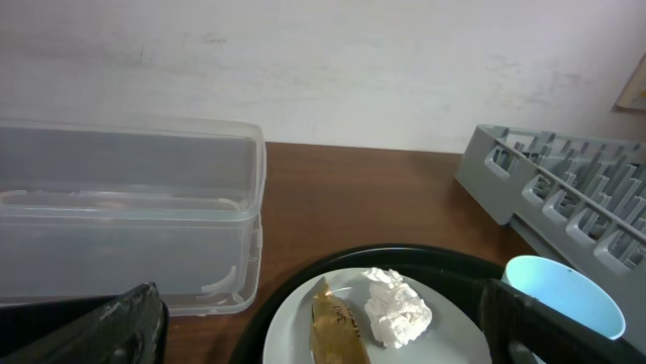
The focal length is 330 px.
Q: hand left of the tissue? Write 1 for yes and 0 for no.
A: 1
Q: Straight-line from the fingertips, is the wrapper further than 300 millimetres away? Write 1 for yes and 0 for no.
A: 0
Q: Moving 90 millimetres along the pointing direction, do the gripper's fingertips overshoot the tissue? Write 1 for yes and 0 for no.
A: 0
